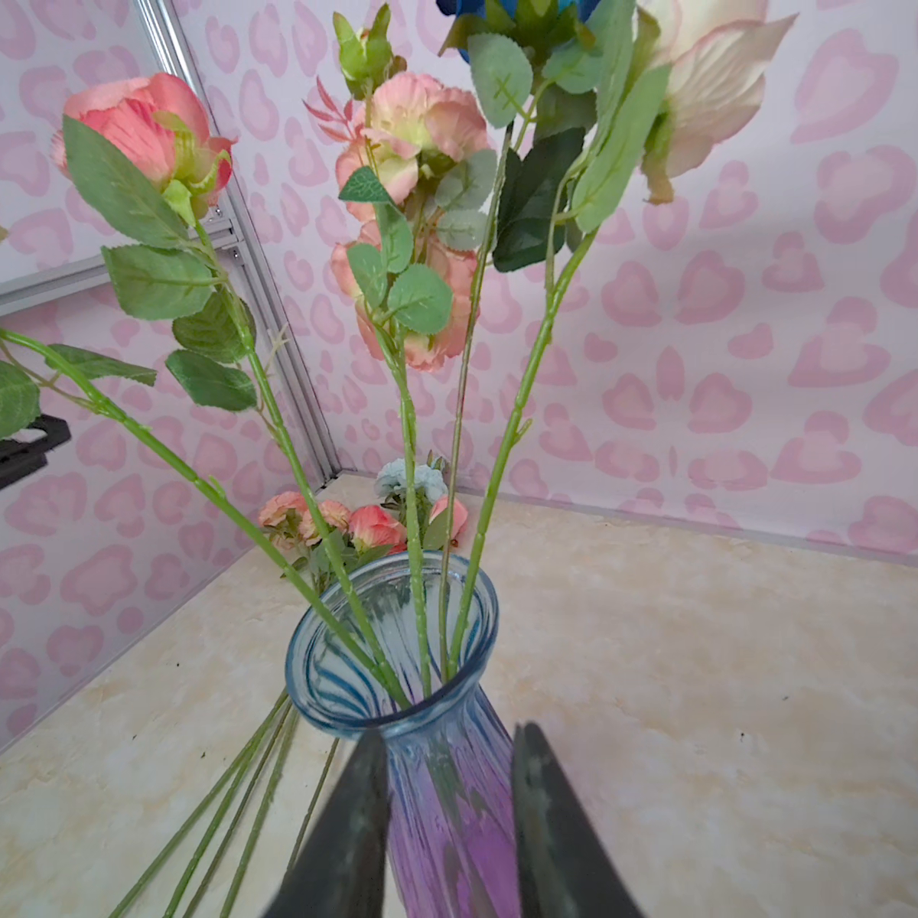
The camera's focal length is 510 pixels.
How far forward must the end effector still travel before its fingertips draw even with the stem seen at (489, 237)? 0.208 meters more.
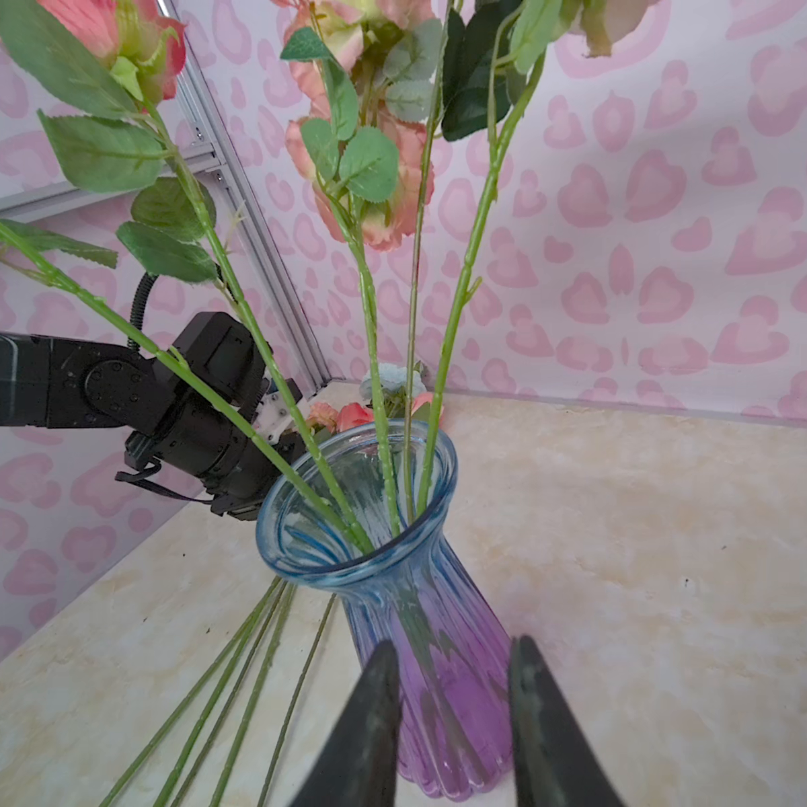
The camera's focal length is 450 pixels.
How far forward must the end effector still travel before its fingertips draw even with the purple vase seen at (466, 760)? 0.097 meters more.
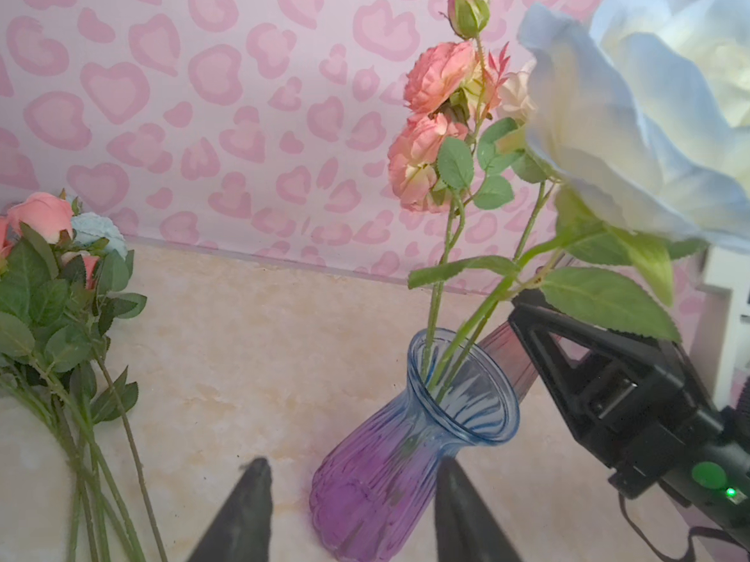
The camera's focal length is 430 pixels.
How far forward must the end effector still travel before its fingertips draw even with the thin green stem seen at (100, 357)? 0.270 meters more.
